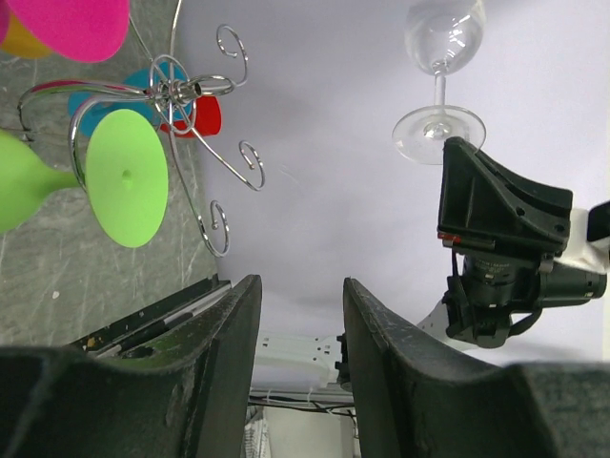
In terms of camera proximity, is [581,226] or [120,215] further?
[581,226]

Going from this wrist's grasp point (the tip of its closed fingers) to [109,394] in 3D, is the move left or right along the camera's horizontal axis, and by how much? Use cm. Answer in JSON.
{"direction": "left", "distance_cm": 2.2}

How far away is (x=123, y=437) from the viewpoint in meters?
0.044

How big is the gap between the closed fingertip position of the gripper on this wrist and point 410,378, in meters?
0.097

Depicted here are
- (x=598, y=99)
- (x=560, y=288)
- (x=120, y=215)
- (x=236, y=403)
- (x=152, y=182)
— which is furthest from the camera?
(x=598, y=99)

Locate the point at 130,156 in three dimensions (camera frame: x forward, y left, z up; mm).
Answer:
(204, 96, 42)

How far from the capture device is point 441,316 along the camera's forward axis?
0.488m

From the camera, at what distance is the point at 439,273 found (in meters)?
0.819

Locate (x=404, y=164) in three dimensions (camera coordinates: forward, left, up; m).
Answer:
(0.804, -0.218, 0.145)

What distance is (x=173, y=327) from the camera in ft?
2.353

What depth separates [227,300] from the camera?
0.109 m

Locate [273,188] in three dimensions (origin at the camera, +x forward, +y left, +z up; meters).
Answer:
(0.892, 0.074, 0.103)

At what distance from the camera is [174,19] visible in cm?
82.0

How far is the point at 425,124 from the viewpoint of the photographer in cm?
27.7

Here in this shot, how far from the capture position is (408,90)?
78.0 cm

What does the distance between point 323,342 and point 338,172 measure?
395 millimetres

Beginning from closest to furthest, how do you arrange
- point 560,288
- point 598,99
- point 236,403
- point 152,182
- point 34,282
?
point 236,403 → point 152,182 → point 560,288 → point 34,282 → point 598,99

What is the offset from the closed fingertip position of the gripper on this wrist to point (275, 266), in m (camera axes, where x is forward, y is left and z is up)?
(0.770, 0.070, -0.067)

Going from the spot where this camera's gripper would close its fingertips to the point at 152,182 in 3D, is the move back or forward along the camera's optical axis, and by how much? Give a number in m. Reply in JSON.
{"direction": "forward", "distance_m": 0.075}

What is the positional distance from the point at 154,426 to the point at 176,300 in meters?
0.750

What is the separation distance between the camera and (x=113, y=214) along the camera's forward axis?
0.190 m

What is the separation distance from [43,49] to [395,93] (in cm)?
64.6

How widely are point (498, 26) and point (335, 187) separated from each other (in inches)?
17.78

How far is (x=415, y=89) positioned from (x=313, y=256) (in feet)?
1.410

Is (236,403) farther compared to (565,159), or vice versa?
(565,159)

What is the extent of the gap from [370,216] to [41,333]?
632mm

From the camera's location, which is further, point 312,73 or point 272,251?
point 272,251
